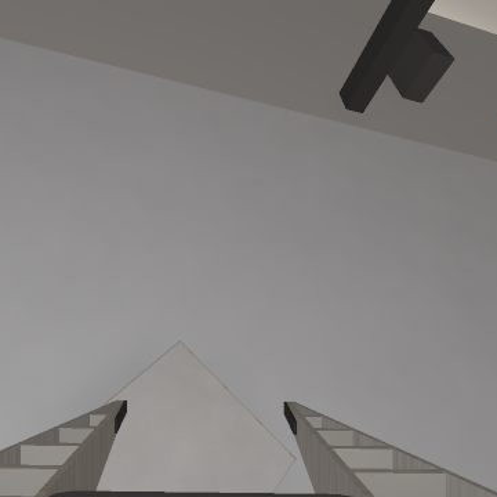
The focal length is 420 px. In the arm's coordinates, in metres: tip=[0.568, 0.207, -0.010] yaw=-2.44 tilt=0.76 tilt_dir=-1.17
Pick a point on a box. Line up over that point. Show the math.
Box: at (189, 435)
Going straight down, the gripper lands at: (170, 451)
Error right in the image: about 0.009 m
Error up in the image: about 0.008 m
Image right, in the arm's axes = (cos(yaw), sin(yaw)) = (cos(-2.44), sin(-2.44)) = (-0.764, -0.645)
Image up, in the arm's axes = (-sin(yaw), cos(yaw)) = (0.645, -0.764)
Move = error right * image right + error up * image up = 0.009 * (-0.764, -0.645) + 0.008 * (0.645, -0.764) = (-0.002, -0.012) m
New position = tip + move = (0.568, 0.207) + (-0.002, -0.012) = (0.566, 0.195) m
Distance to move = sqrt((-0.002)^2 + (-0.012)^2) = 0.012 m
Lined up before moving (within 0.02 m)? 0.012 < 0.02, so yes
